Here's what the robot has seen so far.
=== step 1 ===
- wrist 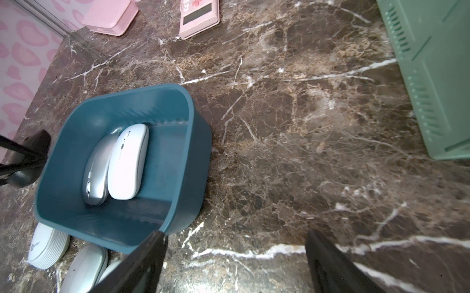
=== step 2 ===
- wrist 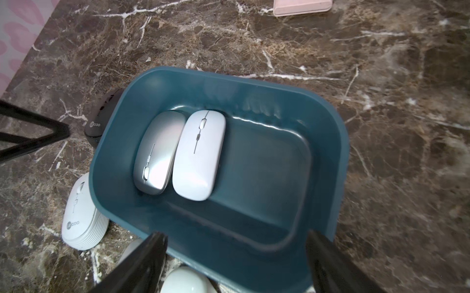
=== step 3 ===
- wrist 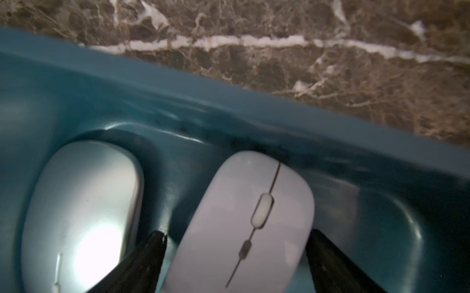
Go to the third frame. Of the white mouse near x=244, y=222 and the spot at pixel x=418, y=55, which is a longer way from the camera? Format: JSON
{"result": "spot at pixel x=418, y=55"}
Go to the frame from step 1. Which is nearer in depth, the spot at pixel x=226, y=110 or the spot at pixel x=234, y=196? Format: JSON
{"result": "spot at pixel x=234, y=196"}
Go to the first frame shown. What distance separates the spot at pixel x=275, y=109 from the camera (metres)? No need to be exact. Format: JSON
{"result_m": 0.20}
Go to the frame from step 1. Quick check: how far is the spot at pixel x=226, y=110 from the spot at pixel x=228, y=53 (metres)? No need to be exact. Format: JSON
{"result_m": 0.10}
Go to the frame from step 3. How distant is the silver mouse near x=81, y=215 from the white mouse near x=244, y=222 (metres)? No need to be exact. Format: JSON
{"result_m": 0.08}
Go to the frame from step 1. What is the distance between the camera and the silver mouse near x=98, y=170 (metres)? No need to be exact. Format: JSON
{"result_m": 0.26}
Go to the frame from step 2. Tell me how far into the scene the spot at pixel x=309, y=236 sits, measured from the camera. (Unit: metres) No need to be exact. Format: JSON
{"result_m": 0.09}
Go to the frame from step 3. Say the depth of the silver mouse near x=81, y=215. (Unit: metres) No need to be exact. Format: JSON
{"result_m": 0.09}
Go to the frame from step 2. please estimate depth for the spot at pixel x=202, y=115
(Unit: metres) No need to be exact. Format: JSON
{"result_m": 0.22}
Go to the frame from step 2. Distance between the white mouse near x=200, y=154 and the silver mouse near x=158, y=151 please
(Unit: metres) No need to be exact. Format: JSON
{"result_m": 0.06}
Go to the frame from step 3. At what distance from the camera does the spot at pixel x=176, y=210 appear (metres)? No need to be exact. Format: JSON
{"result_m": 0.10}
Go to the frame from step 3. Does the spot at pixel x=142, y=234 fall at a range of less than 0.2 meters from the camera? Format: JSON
{"result": true}
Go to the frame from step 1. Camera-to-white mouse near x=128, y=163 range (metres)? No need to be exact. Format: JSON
{"result_m": 0.24}
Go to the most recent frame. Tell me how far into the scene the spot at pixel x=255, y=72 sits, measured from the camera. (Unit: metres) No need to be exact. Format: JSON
{"result_m": 0.10}
